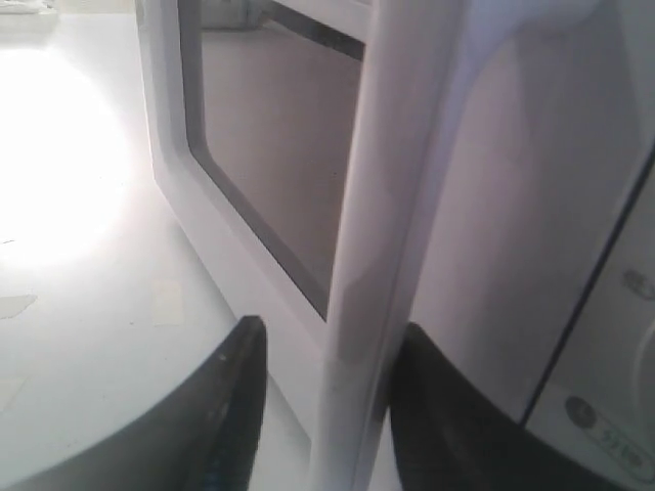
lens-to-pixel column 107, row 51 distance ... 65.9 centimetres
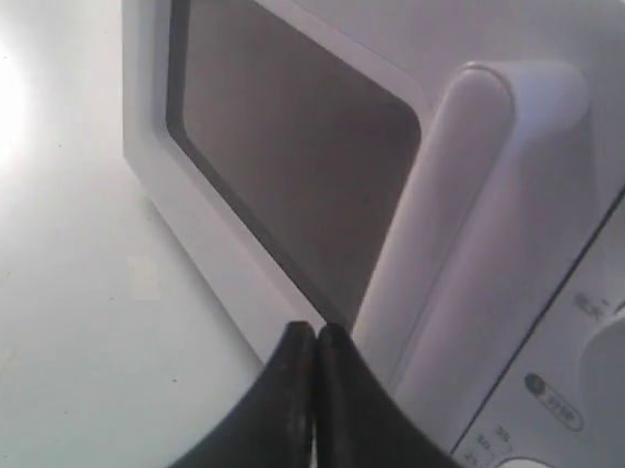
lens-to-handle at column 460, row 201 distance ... 13.1 centimetres
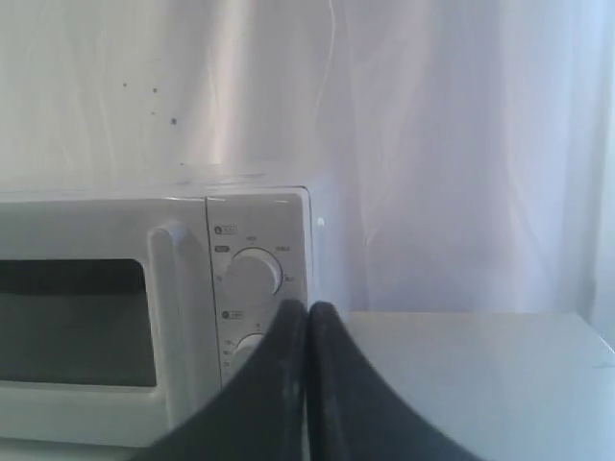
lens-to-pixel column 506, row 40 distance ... 71.8 centimetres
